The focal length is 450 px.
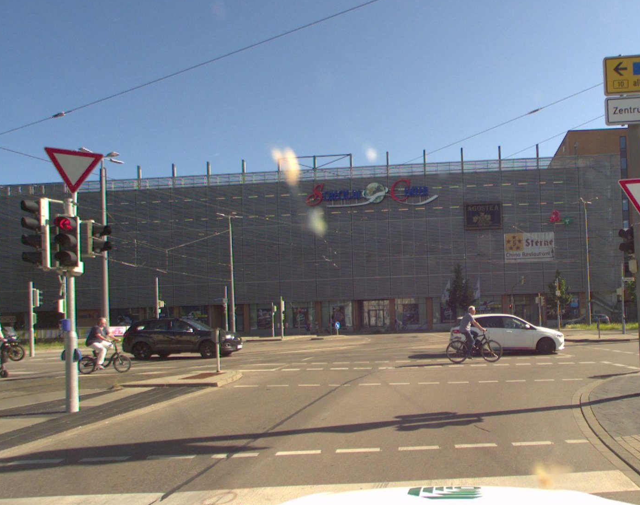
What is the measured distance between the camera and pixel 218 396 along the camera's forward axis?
918 cm

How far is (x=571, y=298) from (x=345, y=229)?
33.4m

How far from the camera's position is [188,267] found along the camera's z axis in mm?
72503

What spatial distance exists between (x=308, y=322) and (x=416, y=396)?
49.8 m

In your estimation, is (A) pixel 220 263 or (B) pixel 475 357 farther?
(A) pixel 220 263

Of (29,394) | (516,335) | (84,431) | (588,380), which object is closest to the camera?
(84,431)

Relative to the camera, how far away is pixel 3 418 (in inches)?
323

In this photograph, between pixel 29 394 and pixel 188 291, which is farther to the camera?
pixel 188 291

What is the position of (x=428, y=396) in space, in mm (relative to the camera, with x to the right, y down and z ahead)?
(2058, 2705, 8157)

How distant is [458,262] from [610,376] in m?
52.8

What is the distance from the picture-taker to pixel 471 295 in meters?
51.1

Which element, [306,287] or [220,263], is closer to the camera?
[306,287]

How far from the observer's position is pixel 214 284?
70821 mm

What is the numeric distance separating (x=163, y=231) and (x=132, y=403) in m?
68.1

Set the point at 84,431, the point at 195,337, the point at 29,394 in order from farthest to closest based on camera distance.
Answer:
the point at 195,337 → the point at 29,394 → the point at 84,431

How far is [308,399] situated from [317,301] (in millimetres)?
58217

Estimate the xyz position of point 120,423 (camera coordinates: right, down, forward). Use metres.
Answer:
(-2.85, 2.53, 7.34)

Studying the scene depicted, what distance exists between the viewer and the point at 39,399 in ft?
33.4

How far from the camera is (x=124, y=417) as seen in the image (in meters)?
7.82

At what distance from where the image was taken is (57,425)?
7374mm

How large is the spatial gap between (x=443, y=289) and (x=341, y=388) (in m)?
53.5

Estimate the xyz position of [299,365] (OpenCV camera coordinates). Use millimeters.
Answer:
(-583, 3559, 14629)

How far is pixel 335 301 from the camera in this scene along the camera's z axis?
2590 inches
